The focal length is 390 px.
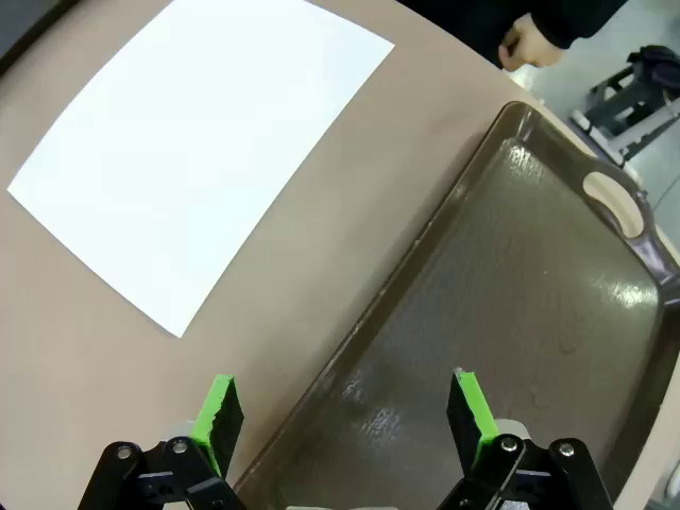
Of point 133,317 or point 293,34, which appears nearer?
point 133,317

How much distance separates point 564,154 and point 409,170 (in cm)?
14.7

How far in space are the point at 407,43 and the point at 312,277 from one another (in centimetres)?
23.0

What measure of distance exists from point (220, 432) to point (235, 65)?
10.96 inches

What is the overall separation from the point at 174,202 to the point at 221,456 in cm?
19.6

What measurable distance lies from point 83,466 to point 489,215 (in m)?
0.36

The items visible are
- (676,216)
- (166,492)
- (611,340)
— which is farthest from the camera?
(676,216)

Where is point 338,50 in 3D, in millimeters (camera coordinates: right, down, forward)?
(-6, -184, 293)

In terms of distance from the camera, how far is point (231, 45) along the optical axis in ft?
0.92

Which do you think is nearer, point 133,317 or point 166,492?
point 166,492

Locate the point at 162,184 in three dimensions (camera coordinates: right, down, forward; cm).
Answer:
(-13.1, -5.9, 25.0)

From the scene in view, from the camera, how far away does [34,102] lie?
0.24 m

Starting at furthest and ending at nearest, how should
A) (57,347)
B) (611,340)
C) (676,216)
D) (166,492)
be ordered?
(676,216)
(611,340)
(57,347)
(166,492)

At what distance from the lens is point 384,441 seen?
9.38 inches

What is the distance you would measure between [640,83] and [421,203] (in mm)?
1658

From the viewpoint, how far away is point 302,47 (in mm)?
288

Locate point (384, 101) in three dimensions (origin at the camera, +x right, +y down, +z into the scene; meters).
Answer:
(0.031, -0.132, 0.289)

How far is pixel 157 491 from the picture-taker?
81mm

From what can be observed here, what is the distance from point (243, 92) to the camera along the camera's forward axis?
27.2cm

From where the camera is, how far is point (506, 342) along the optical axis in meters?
0.26

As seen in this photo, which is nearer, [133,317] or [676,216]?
[133,317]

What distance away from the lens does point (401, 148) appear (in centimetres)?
28.3

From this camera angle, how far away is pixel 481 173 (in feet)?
0.91
